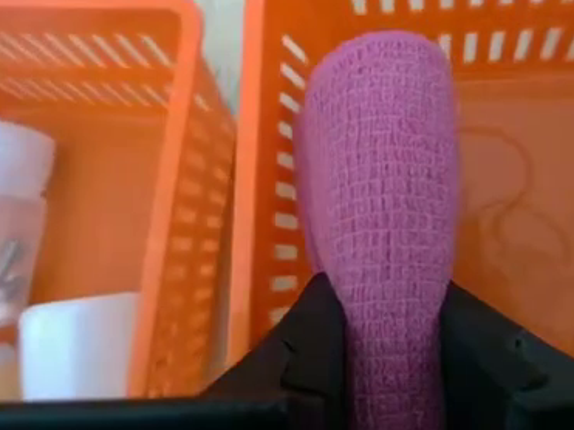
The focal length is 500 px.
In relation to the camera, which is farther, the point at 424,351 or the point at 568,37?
the point at 568,37

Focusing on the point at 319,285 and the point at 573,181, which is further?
the point at 573,181

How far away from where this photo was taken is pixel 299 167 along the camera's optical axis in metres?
0.11

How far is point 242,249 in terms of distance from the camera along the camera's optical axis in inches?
4.11

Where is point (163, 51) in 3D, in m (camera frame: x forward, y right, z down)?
(0.136, -0.033, -0.044)

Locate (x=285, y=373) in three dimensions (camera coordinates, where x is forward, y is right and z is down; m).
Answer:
(0.064, 0.000, 0.020)

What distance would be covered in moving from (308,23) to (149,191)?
8.3 centimetres

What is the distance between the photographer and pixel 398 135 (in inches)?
3.40

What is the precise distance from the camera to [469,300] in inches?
3.35

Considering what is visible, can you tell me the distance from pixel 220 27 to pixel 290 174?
0.08 m

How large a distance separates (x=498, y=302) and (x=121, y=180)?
13.1cm

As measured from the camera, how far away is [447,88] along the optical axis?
3.71 inches

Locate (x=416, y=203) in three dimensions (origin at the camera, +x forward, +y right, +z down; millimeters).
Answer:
(84, 22, -2)

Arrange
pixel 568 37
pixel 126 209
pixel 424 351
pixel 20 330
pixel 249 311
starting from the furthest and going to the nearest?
1. pixel 126 209
2. pixel 20 330
3. pixel 568 37
4. pixel 249 311
5. pixel 424 351

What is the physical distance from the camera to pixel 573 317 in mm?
136

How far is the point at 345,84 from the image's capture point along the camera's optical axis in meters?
0.09

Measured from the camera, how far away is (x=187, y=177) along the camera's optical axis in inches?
4.65

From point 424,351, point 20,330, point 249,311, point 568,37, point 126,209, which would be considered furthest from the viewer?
point 126,209

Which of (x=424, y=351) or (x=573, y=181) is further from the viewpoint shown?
(x=573, y=181)

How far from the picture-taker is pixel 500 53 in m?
0.14

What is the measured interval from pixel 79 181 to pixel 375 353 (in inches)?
5.54

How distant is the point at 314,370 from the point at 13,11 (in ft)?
0.40

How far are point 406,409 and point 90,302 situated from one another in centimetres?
10.3
